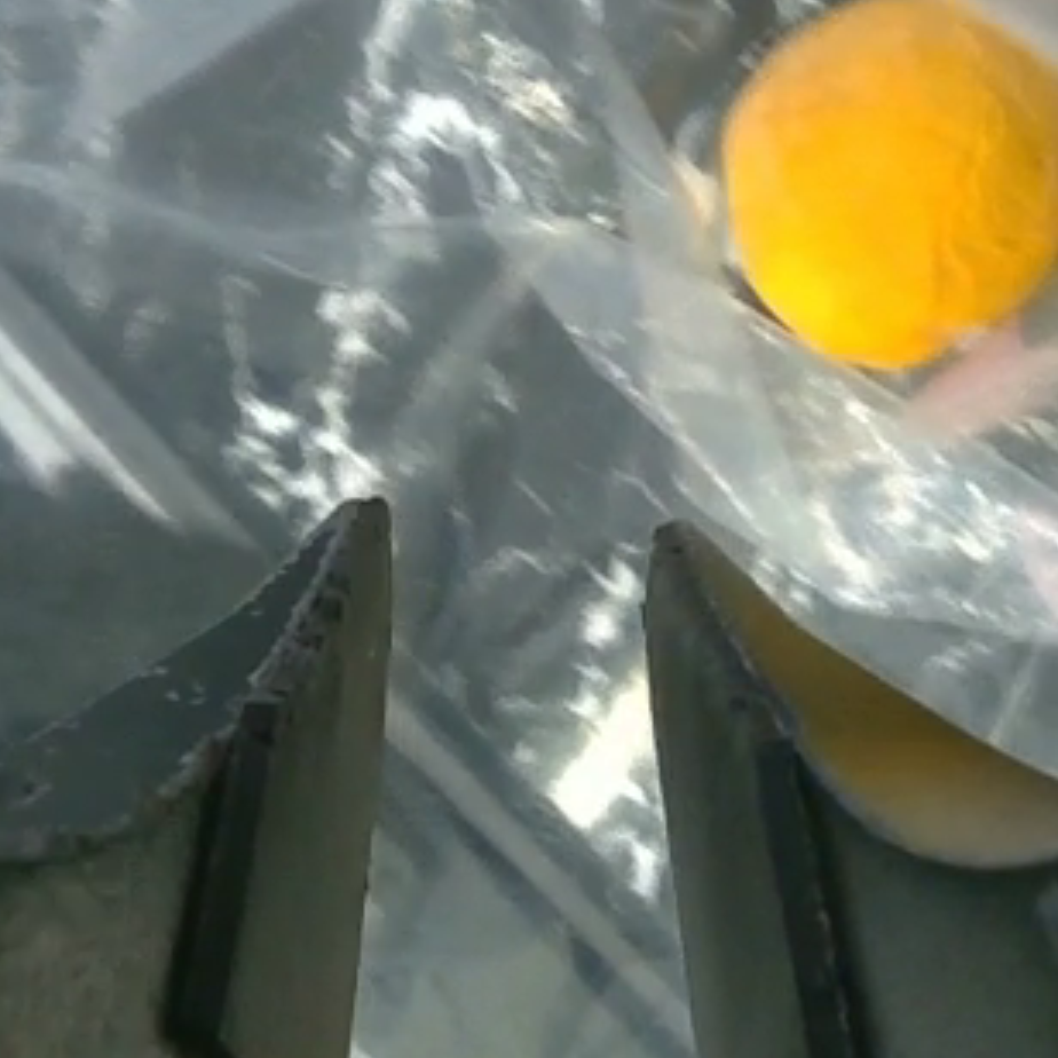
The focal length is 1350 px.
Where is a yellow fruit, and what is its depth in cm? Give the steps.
Pixel: (901, 149)
Opposite edges: (789, 324), (1005, 35)
Size in the image = sqrt((1005 - 789)**2 + (324 - 35)**2) = 361 px
Real size ~ 6.0 cm
Depth = focal length * real size / size in the image = 1350 * 6.0 / 361 = 22.4 cm
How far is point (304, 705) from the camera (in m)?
0.095
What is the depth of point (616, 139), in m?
0.304
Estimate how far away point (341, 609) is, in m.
0.117
